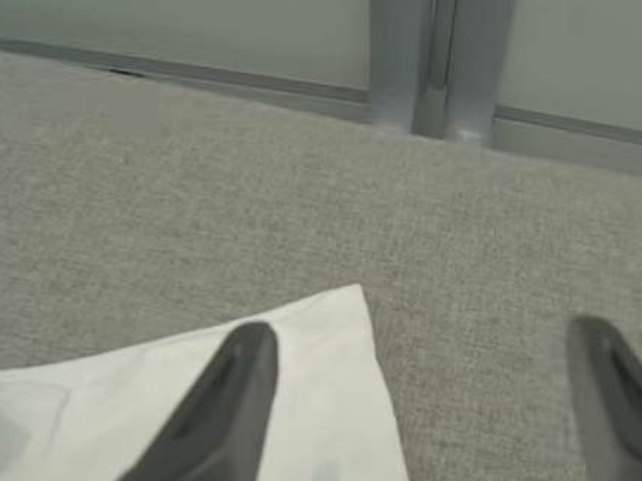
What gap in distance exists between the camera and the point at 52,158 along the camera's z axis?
243mm

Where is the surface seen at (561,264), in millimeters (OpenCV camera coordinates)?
(69, 7, 206)

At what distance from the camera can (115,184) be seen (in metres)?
0.234

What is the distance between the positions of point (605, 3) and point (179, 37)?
317mm

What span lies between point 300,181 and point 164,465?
159 millimetres

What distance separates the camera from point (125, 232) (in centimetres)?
22.1

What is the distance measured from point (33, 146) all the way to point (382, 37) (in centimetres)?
32.4

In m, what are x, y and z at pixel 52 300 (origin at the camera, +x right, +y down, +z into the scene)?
(-0.072, 0.017, 0.206)

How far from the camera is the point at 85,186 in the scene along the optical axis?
0.770 ft

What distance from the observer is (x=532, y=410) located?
0.578ft

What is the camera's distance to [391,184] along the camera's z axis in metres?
0.232

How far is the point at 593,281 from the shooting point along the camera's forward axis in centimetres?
20.1

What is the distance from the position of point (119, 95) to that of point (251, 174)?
0.063 metres

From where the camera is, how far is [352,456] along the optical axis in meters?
0.173

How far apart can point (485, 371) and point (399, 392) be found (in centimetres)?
2.3

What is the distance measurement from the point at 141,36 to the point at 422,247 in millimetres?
451

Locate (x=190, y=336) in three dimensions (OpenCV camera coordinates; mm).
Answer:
(-34, 26, 196)

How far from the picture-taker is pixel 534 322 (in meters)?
0.192
